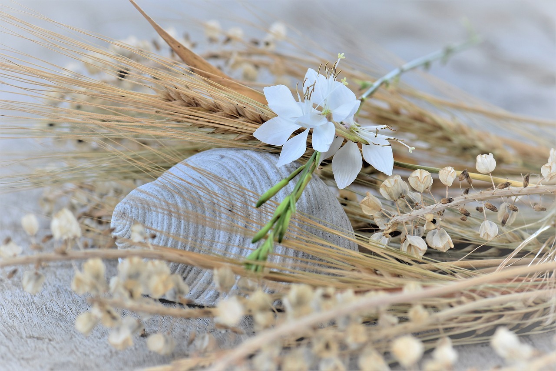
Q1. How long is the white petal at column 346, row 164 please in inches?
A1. 0.5 in

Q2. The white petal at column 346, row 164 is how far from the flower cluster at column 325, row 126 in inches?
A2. 0.5 in

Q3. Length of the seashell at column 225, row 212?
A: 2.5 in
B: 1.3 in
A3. A

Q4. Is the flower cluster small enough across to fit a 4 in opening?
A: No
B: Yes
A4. B

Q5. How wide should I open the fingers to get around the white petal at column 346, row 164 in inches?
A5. 0.3 in

